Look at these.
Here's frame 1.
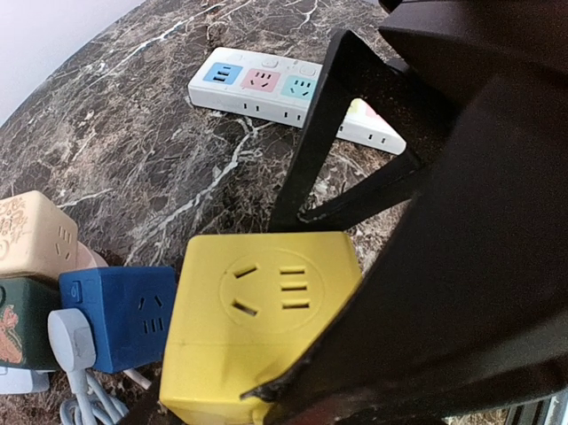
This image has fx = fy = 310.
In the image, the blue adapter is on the left.
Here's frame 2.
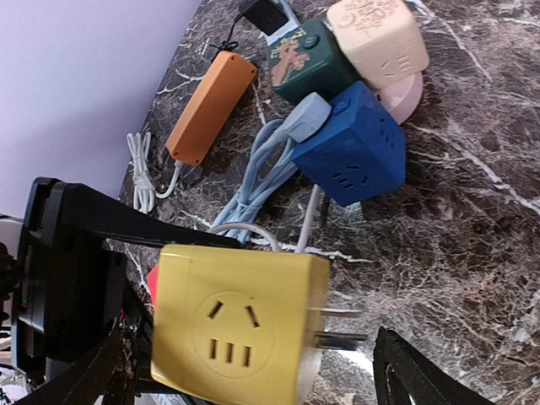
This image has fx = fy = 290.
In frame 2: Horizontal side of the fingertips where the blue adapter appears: right
